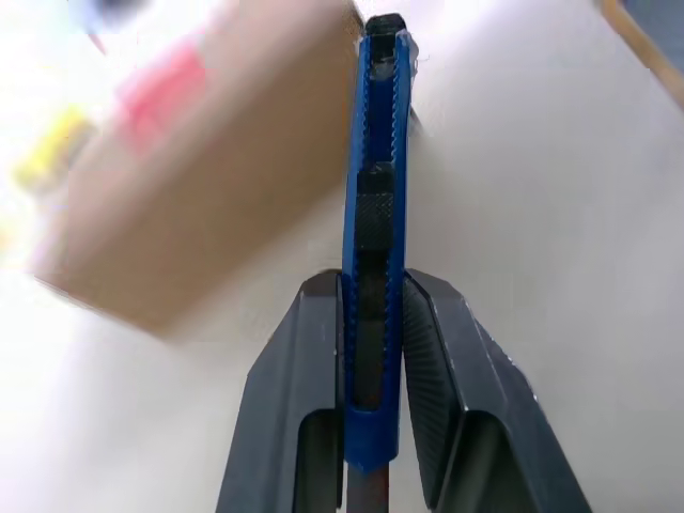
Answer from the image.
### Give me the depth of the box located at x=191, y=182. In cm, please. Digits only.
18.2

### Does pixel x=395, y=196 appear closer to the camera than pixel x=663, y=80 in this picture?
Yes.

### Please tell me the depth of pixel x=510, y=363 as seen from the camera. In cm, please. Digits only.
6.5

### Check which of pixel x=223, y=211 and pixel x=394, y=353 is farther from the camera.
pixel x=223, y=211

### Distance of pixel x=168, y=326 from the lens in cm? Digits only.
22.3

### Distance, the box located at x=191, y=182 to pixel x=326, y=317 in cm? Digits only.
13.3

### dist pixel x=395, y=196 to pixel x=510, y=363 in cm? Digits only.
5.0

